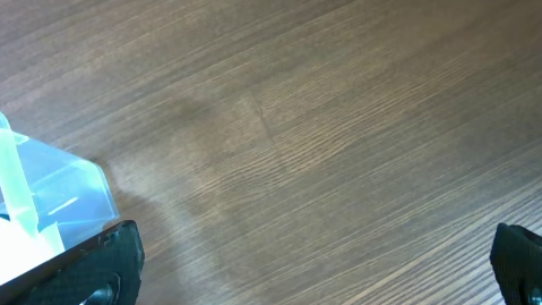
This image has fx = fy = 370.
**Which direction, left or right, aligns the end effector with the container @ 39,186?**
left

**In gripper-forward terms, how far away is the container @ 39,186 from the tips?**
around 14.5 centimeters

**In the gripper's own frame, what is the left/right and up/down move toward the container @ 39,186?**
21.2 centimeters left / 9.4 centimeters down

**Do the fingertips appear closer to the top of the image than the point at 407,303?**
yes

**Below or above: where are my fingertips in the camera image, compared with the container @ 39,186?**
below

